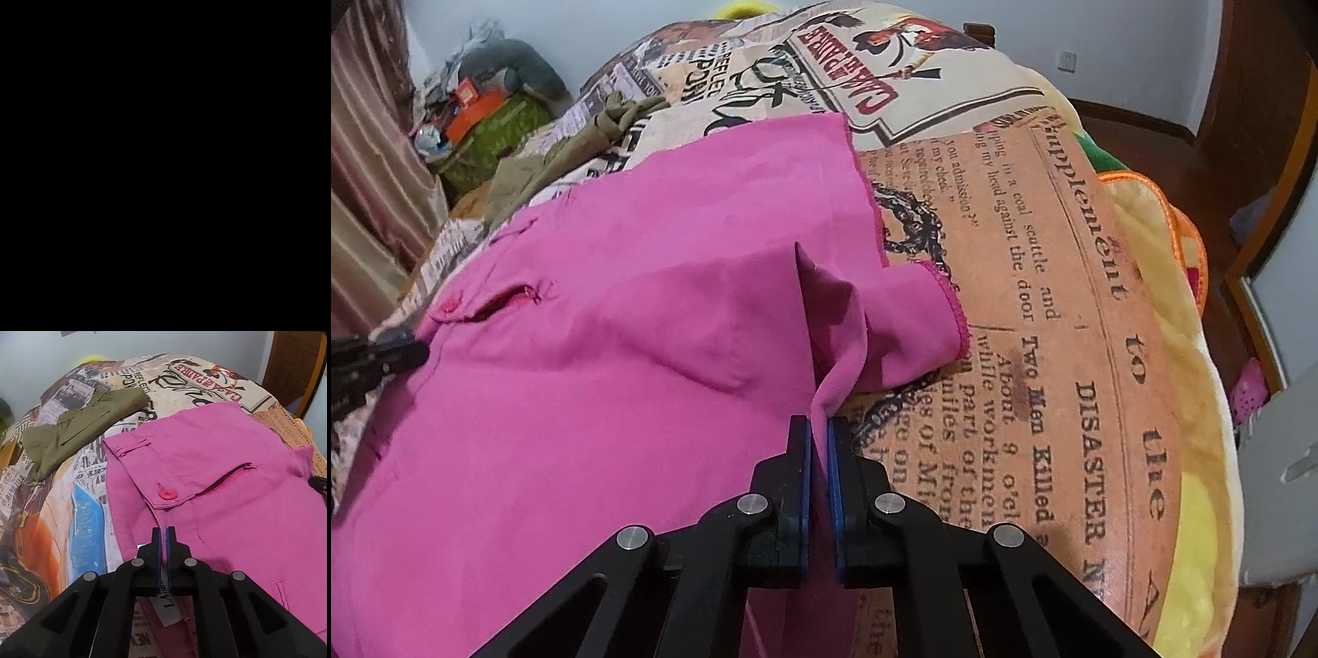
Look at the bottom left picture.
Question: So how far is the pink button @ <168, 494> from the newspaper-print blanket @ <187, 381>?
Answer: about 43cm

Question: Let me know the depth of the pink button @ <168, 494>.
Answer: about 14cm

Question: what depth is pixel <116, 393> at
Answer: about 29cm

Question: Please determine how far apart pixel <123, 383> and pixel <148, 435> are.
Answer: about 34cm

Question: Figure out the depth difference between the newspaper-print blanket @ <187, 381> and the closer pixel <265, 486>
Answer: about 23cm

Question: hey which is further back, pixel <148, 435> or pixel <139, 571>
Answer: pixel <148, 435>

